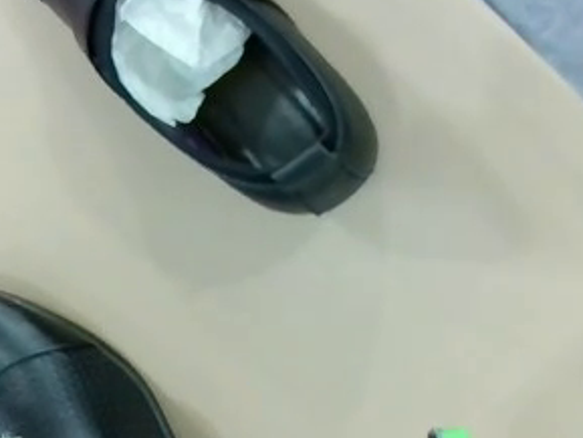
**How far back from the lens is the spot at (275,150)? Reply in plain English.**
32.5 centimeters or so.

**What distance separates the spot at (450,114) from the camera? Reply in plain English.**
Roughly 36.3 centimeters from the viewpoint.

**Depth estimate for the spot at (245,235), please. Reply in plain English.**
I'd estimate 39.0 centimeters.

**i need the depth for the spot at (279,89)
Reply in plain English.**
Approximately 33.6 centimeters.

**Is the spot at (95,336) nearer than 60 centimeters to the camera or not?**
yes

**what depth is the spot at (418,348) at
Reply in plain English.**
37.7 centimeters, roughly.

